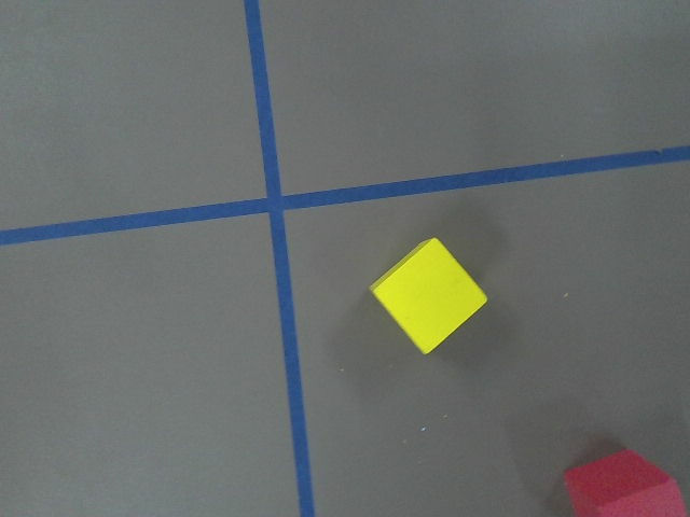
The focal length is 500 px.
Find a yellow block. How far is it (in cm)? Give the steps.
Location: (429, 295)
Edges: (400, 260), (457, 326)
Apparent size = sqrt((457 - 400)^2 + (326 - 260)^2) = 87 px
Actual size ≈ 5.1 cm
Depth = focal length * actual size / apparent size = 500 * 5.1 / 87 = 29.3 cm
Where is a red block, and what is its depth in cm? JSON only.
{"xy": [621, 485], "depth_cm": 30.6}
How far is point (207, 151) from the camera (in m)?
0.342
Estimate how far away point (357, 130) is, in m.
0.344
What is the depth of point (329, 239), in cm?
34.3
